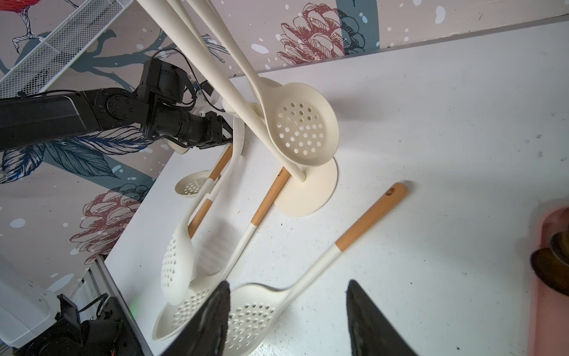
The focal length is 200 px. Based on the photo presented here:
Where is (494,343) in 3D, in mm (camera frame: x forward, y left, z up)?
(194, -203, -152)

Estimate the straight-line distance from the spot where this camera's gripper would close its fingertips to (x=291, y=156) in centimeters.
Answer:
16.2

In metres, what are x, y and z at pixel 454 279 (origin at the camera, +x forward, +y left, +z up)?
(0.227, -0.193, -0.110)

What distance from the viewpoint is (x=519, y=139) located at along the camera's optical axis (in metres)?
0.26

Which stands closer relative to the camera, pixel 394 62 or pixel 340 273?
pixel 340 273

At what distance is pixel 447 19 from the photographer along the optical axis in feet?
1.28

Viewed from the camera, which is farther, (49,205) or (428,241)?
(49,205)

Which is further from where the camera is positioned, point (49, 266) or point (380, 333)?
point (49, 266)

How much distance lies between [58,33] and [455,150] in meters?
0.87

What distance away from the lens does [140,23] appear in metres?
0.63

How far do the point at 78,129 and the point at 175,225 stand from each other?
290 mm

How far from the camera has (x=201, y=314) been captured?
2.91 inches

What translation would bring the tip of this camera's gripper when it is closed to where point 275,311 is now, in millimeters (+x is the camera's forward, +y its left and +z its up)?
(201, 15, -137)

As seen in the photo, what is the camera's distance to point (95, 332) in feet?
1.29

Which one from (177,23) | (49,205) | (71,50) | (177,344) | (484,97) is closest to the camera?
(177,344)

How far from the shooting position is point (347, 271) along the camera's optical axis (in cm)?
28.3

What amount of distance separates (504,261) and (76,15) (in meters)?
0.94

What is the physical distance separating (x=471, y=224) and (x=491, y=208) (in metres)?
0.03

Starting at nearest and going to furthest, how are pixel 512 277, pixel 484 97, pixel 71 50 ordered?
pixel 512 277
pixel 484 97
pixel 71 50

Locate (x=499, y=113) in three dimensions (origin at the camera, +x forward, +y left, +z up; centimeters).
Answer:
(28.0, -30.0, 8.2)

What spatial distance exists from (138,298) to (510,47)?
0.85 m

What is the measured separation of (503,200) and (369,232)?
15.6 cm

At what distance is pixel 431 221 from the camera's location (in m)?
0.26

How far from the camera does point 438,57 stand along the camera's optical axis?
0.37 metres

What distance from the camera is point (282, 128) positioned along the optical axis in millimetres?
240

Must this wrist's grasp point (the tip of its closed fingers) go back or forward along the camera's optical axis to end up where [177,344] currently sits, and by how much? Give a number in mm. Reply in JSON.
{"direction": "back", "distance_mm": 32}

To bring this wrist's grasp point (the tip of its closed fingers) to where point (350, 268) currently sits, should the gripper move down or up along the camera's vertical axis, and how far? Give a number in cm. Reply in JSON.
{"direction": "down", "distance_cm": 7.1}
